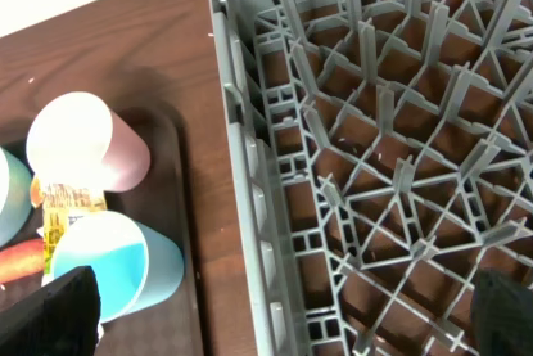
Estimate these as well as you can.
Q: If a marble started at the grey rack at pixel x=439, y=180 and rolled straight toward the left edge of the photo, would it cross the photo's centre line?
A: yes
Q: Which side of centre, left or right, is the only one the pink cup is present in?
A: left
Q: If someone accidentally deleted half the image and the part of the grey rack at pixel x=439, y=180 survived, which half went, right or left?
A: left
